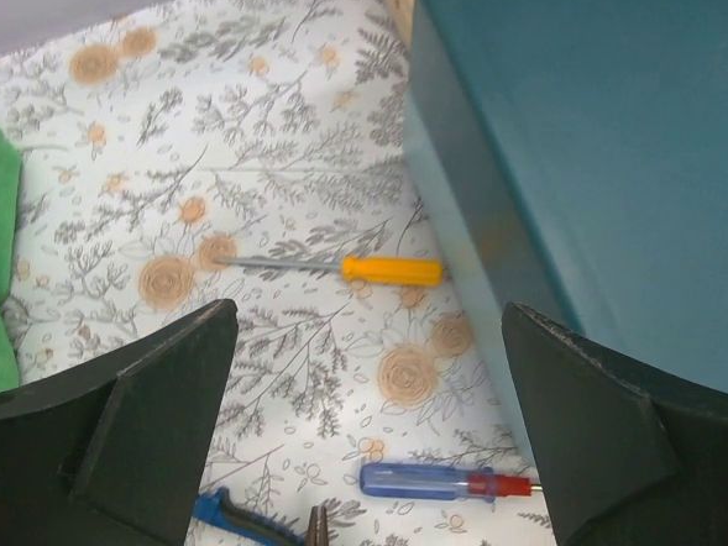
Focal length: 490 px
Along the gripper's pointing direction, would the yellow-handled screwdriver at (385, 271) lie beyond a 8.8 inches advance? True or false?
False.
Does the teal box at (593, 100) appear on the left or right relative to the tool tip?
Right.
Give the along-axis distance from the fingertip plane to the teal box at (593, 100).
0.095 meters.
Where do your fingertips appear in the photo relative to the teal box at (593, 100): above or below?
Below.
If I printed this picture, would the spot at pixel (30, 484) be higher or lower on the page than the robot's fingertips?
Lower.
